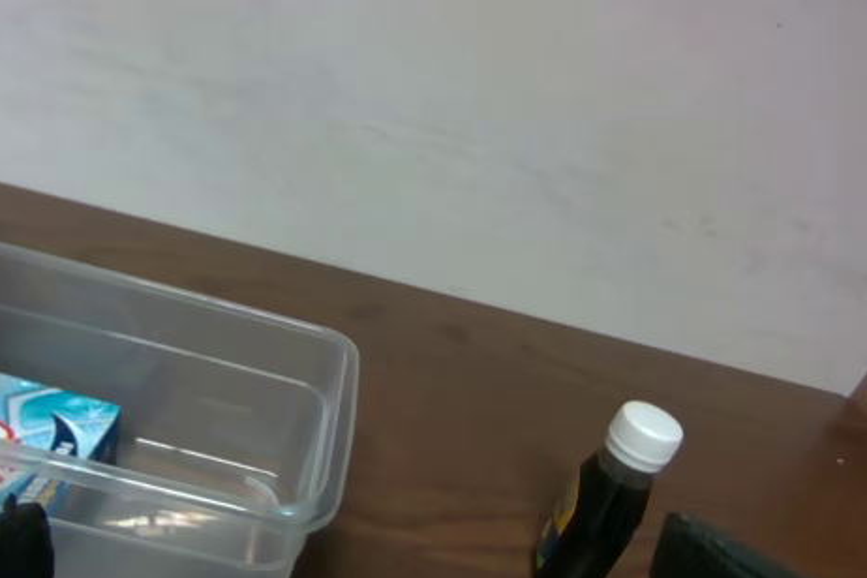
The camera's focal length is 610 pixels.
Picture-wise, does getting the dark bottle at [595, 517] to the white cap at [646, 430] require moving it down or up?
Up
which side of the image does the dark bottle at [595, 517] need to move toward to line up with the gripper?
Left
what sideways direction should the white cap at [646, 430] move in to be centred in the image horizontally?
Left
